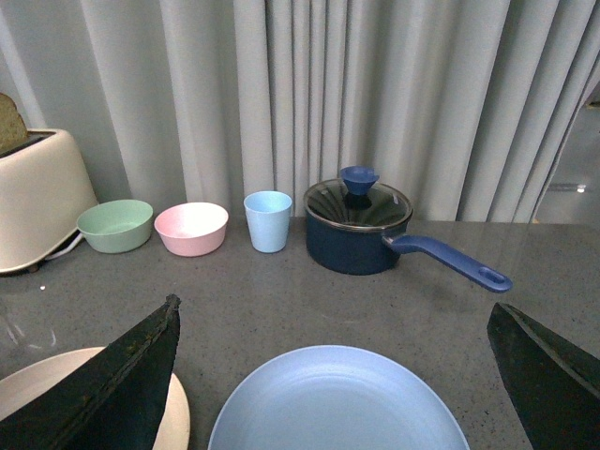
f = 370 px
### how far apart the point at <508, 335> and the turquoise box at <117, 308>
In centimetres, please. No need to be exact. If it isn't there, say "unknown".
unknown

### Can the camera see the cream plate right now? Reply YES or NO.
YES

### Give me the range from the camera to the point at <190, 267>. In centimetres, please. No need to be exact.
The camera is 57 cm from the point at <190, 267>.

### How far into the scene is the light blue plate at <337, 403>, counting from the camera in centimetres? No need to be exact. If it isn't there, say "unknown".
Close to 37 cm.

